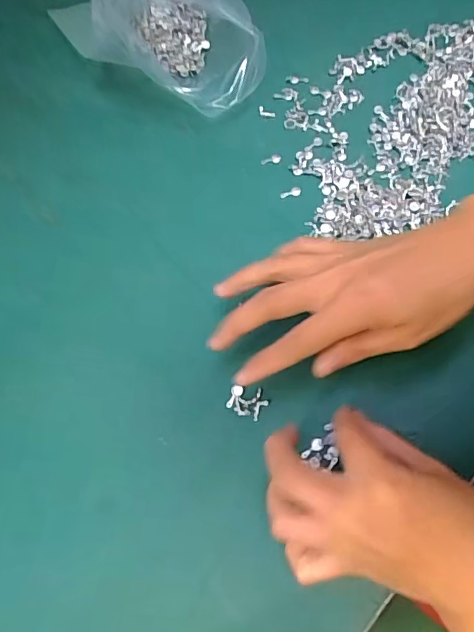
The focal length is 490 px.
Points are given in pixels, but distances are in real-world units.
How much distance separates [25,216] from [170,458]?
0.715 feet

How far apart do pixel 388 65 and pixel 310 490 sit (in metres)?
0.34

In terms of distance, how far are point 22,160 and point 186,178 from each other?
138 mm

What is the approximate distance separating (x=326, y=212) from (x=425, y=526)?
0.705ft

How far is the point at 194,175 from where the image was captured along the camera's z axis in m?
0.38

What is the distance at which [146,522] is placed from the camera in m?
0.30

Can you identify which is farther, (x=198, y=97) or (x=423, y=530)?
(x=198, y=97)

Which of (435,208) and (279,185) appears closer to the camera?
(435,208)

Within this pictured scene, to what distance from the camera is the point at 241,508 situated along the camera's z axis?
290 millimetres

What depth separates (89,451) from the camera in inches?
12.56

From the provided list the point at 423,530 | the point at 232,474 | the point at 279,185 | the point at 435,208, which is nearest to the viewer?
the point at 423,530

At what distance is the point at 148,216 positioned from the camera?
0.38 metres

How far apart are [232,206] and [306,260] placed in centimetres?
10.6

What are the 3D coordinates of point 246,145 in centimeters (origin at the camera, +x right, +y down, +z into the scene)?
(1.1, -12.9, 37.7)

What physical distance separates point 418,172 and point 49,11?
13.88 inches

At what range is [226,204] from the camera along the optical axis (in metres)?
0.36

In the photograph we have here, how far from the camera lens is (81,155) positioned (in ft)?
1.34

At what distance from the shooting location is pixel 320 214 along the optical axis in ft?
1.13

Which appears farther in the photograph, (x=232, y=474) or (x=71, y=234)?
(x=71, y=234)

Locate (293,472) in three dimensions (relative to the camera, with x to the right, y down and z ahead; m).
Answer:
(0.030, 0.078, 0.240)

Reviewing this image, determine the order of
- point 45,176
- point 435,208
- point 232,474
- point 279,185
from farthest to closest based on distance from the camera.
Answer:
point 45,176 → point 279,185 → point 435,208 → point 232,474

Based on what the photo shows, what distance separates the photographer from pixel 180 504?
298mm

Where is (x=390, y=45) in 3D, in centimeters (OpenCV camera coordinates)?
(13.0, -22.5, 39.6)
